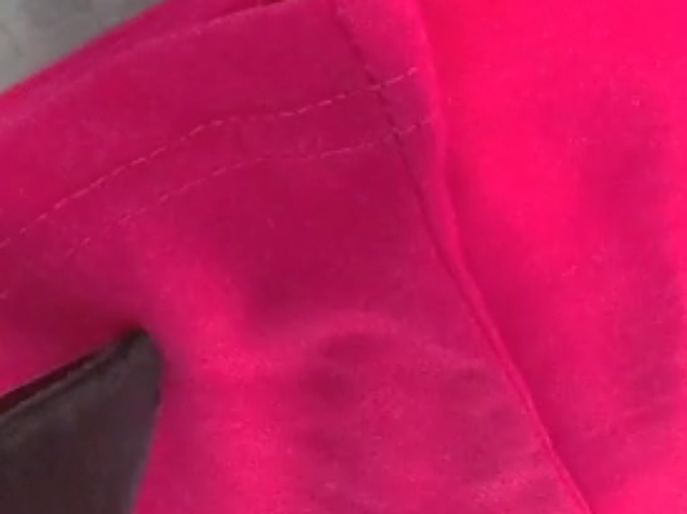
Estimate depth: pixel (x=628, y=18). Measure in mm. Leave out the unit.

140

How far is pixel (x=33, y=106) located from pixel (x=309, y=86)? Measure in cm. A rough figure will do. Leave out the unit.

3

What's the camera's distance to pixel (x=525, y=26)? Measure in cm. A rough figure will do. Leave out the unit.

14

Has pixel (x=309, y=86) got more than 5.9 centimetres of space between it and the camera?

yep

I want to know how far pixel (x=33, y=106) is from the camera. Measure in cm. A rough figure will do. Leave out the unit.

13

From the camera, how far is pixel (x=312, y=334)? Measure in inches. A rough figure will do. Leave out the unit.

6

